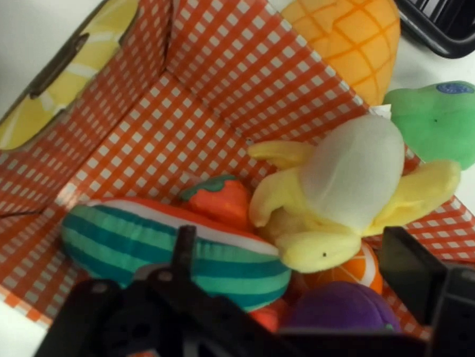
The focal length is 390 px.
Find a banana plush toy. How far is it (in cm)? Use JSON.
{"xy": [338, 194], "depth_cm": 19.2}
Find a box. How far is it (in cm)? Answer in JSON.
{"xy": [215, 83], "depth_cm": 24.6}
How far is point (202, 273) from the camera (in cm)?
17.8
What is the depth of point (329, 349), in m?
0.090
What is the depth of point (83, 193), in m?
0.249
